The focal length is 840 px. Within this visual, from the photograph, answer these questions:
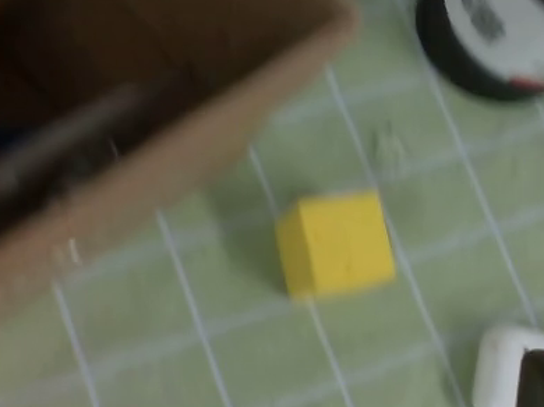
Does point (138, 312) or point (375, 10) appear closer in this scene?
point (138, 312)

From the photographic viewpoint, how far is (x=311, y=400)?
0.341 m

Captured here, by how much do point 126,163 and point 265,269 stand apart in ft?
0.507

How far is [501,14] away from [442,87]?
5.7 centimetres

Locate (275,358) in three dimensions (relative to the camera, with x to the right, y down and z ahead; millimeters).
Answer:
(1, 64, 343)

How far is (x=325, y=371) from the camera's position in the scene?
34.6cm

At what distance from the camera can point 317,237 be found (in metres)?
0.322

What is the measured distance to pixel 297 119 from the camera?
377 mm

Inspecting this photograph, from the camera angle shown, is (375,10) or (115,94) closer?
(115,94)

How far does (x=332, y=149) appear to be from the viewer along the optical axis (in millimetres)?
375

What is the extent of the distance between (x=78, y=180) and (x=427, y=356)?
162mm

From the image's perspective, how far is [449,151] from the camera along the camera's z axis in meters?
0.389

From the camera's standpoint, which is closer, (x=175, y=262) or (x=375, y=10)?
(x=175, y=262)

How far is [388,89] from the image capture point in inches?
15.37

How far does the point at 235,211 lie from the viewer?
1.171 feet

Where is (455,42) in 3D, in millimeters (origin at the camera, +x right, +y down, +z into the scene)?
(80, -71, 377)

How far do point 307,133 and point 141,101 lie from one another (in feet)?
0.264

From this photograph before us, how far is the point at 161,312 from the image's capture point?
13.26 inches

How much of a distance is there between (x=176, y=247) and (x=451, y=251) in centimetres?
12.2

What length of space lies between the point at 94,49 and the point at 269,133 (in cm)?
8.1

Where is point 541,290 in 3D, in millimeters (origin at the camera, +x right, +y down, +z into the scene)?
(121, 39, 381)
